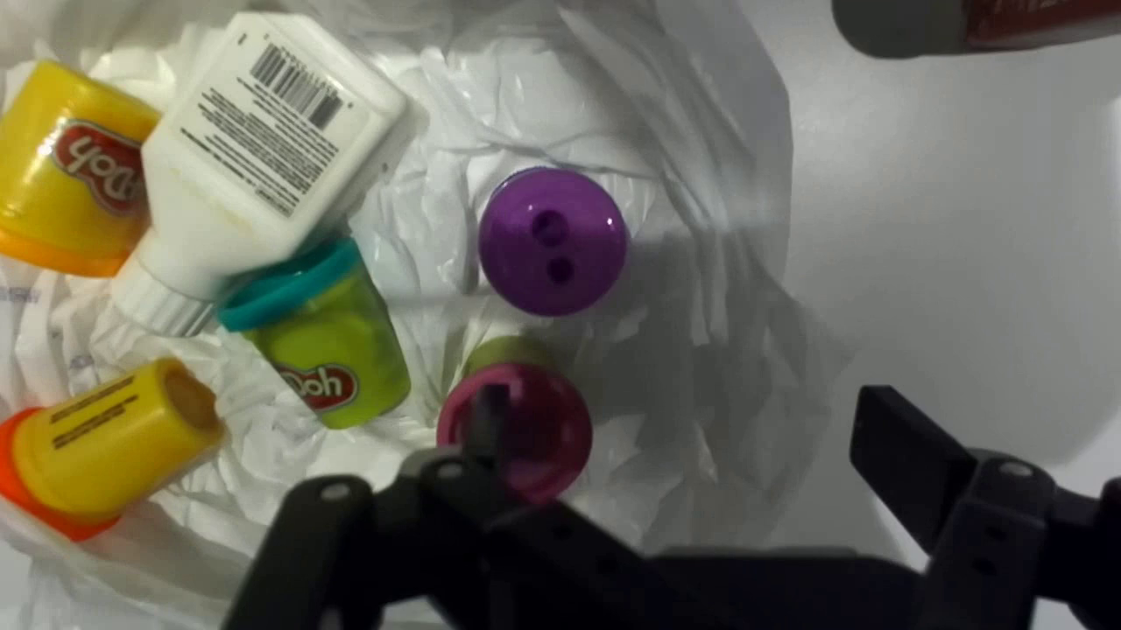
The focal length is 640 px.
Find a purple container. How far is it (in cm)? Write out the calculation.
Position in the image: (550, 226)
Opposite edges: (479, 234), (626, 250)
Size in pixels = sqrt((626 - 479)^2 + (250 - 234)^2) = 148 px
Real size ≈ 4.5 cm
Depth = focal length * real size / size in pixels = 640 * 4.5 / 148 = 19.5 cm
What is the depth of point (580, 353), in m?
0.250
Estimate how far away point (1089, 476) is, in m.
0.299
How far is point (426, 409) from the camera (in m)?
0.246
